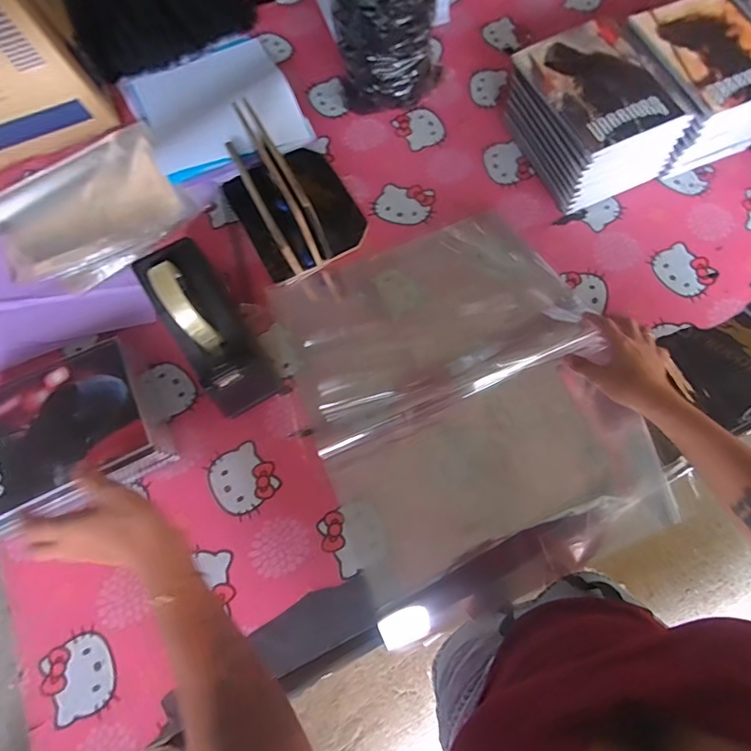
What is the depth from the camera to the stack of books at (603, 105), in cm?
67.1
